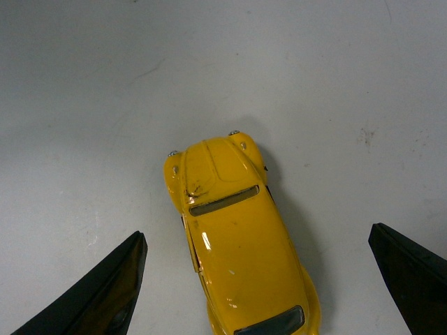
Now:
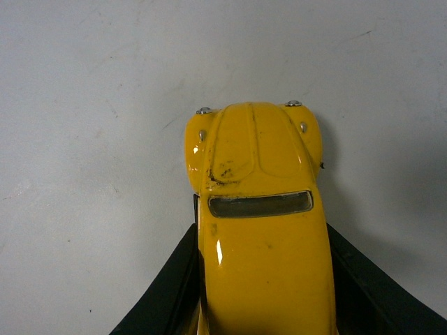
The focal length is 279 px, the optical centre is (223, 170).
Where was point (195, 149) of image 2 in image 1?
moved
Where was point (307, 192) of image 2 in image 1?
moved
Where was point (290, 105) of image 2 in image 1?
moved
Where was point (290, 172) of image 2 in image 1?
moved
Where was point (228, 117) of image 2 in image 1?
moved
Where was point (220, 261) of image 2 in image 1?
moved
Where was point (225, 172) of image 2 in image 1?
moved
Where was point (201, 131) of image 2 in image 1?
moved
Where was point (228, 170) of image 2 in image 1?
moved
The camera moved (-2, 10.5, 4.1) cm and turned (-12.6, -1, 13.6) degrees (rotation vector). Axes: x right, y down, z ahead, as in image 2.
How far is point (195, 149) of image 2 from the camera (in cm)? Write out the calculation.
In image 1: it moved, so can't triangulate
Depth by eye ≈ 9.2 cm
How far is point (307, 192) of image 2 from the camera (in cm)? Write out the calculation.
In image 1: it moved, so can't triangulate
Depth by eye ≈ 8.2 cm
